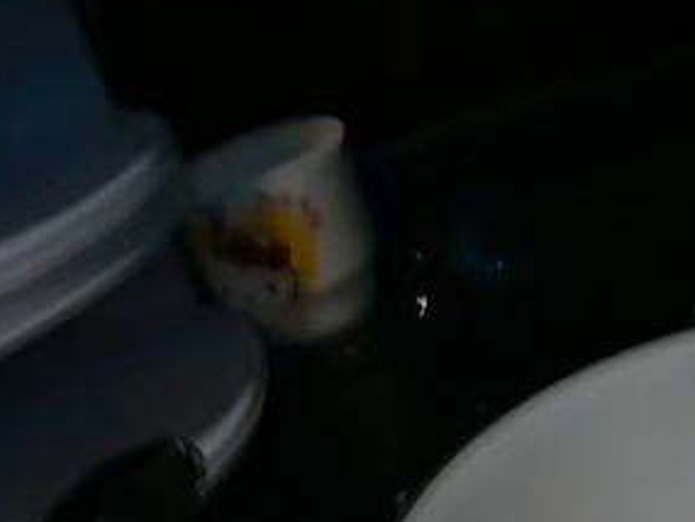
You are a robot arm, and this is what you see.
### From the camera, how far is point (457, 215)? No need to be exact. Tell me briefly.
About 531 millimetres from the camera.

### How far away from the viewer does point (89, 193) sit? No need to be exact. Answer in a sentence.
I'd say 366 millimetres.

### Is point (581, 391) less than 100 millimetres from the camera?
No.

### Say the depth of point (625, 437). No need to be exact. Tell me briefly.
Looks like 246 millimetres.

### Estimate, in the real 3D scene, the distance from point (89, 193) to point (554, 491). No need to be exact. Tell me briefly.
roughly 208 millimetres

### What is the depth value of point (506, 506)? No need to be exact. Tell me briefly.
Close to 230 millimetres.

